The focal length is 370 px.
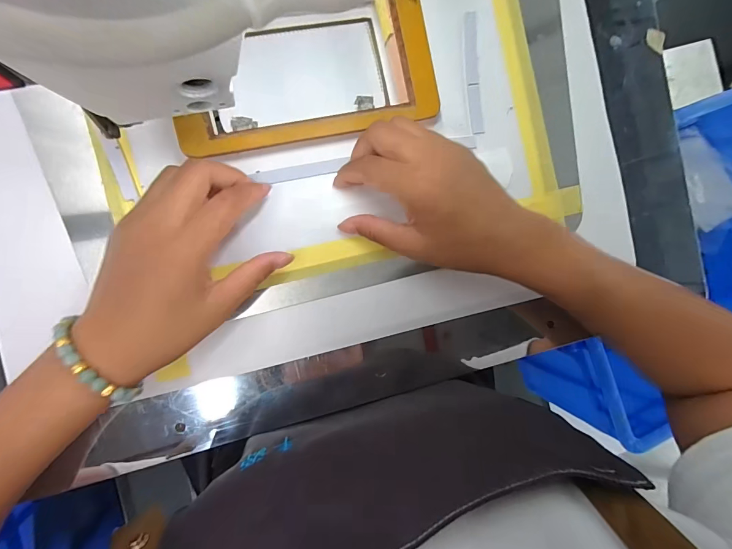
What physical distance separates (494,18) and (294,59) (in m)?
0.18

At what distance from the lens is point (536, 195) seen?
0.33m

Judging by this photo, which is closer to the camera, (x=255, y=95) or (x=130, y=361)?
(x=130, y=361)

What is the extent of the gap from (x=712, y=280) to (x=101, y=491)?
3.547ft

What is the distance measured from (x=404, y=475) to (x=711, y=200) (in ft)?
2.43

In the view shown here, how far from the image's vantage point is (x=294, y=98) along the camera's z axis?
0.29 meters

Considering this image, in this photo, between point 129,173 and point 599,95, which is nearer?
point 129,173

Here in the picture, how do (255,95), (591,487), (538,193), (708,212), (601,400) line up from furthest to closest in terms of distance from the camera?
(708,212) → (601,400) → (538,193) → (255,95) → (591,487)

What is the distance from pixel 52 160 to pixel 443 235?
28.1cm

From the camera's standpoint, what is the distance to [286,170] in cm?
29.2

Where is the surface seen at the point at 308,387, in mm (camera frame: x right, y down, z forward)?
(-57, 112, 364)

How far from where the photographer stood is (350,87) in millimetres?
300

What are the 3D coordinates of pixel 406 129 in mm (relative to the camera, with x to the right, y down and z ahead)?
(28, -100, 256)

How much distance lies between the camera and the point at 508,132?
324mm

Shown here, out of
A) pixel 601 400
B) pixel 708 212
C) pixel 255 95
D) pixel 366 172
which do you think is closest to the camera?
pixel 366 172

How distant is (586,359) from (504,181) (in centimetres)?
26.0

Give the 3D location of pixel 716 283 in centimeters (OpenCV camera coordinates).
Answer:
(66.9, 1.7, 71.5)

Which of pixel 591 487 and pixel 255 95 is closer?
pixel 591 487

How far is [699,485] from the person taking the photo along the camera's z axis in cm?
23.3

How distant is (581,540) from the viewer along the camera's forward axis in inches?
6.74

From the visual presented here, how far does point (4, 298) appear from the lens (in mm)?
267

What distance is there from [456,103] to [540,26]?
4.49 inches

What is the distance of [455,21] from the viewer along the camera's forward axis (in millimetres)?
316
